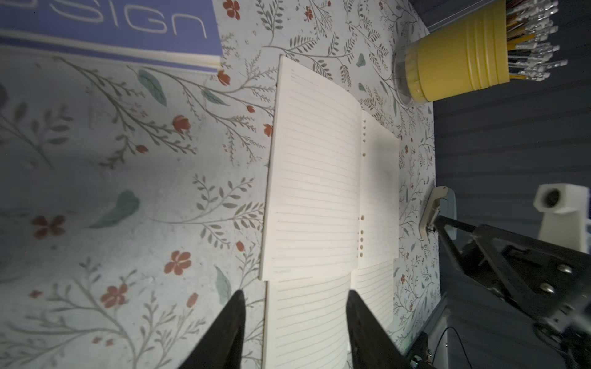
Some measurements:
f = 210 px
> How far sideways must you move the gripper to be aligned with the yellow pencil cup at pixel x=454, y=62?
25.5 centimeters right to line up with the yellow pencil cup at pixel x=454, y=62.
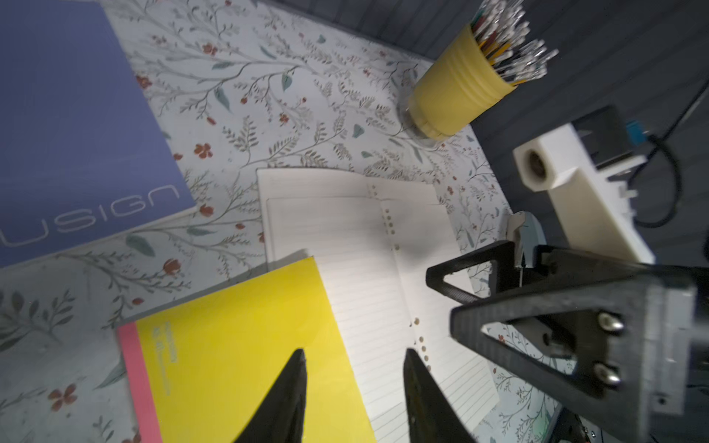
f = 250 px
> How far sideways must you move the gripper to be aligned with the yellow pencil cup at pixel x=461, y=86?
15.9 centimeters right to line up with the yellow pencil cup at pixel x=461, y=86.
